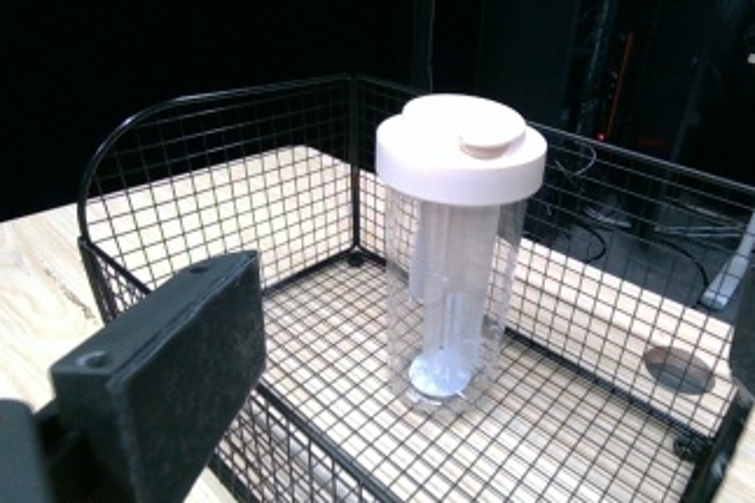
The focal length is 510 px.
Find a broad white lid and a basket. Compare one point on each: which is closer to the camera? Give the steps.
Broad white lid: pixel (461, 153), depth ≈ 22.7 cm
Basket: pixel (562, 412), depth ≈ 32.5 cm
Depths: 22.7 < 32.5
Closer to the camera: broad white lid
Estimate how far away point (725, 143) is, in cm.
176.2
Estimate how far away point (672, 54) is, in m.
1.492
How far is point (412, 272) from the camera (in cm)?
26.4
